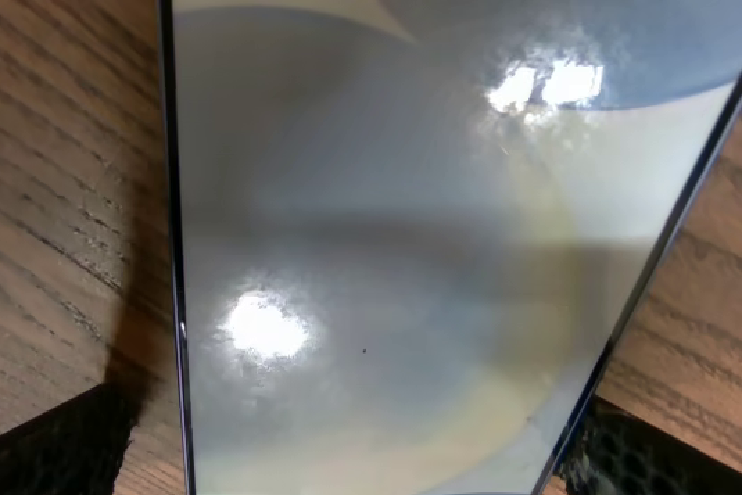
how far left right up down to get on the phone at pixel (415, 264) 1.3 centimetres to the right, then 3.5 centimetres up
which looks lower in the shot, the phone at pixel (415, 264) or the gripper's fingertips the gripper's fingertips
